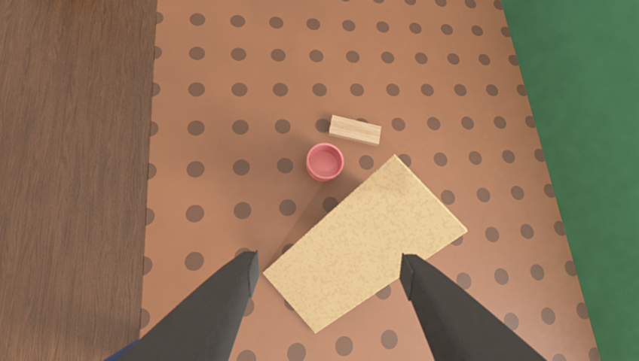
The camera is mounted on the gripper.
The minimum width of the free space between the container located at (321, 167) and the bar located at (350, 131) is 2.2cm.
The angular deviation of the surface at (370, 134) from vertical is 90 degrees.
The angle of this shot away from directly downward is 16 degrees.
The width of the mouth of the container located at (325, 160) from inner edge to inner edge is 4.1cm.
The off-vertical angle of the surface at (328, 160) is 90 degrees.
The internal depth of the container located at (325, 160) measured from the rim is 1.9cm.
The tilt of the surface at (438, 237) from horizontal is 39 degrees.
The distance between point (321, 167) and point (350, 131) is 6.2cm.
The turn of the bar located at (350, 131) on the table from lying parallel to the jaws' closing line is 9 degrees.
